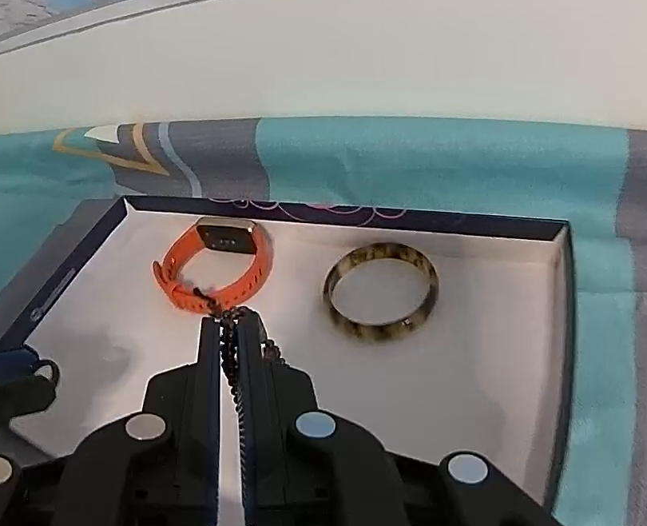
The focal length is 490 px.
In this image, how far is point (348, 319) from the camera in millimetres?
243

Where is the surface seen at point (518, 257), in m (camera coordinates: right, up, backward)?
(0.107, 0.001, -0.252)

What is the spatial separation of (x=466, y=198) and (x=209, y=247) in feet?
0.561

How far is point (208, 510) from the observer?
0.067m

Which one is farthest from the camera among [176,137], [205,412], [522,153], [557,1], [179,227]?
[176,137]

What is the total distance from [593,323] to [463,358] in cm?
7.1

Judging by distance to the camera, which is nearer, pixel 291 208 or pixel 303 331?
pixel 303 331

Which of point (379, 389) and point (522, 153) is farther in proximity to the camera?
point (522, 153)

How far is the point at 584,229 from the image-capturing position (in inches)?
10.57

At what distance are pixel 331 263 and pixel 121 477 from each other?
0.225 metres

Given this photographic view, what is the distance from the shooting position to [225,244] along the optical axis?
0.303 metres

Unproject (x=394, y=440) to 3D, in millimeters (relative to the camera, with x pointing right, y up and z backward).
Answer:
(34, -78, -206)

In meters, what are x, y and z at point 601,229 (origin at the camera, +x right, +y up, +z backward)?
(0.174, 0.016, -0.268)

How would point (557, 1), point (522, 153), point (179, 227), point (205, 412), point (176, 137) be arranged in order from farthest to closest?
point (176, 137) → point (179, 227) → point (522, 153) → point (557, 1) → point (205, 412)

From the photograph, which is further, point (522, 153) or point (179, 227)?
point (179, 227)

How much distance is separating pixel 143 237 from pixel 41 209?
0.162 metres

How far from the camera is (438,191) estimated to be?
314 millimetres

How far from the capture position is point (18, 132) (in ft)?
1.503

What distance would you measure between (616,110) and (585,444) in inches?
7.52

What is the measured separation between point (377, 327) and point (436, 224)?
0.213 ft

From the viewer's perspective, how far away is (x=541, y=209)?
29.2 centimetres

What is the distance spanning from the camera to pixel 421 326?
0.798 feet

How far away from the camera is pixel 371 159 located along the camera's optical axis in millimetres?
316
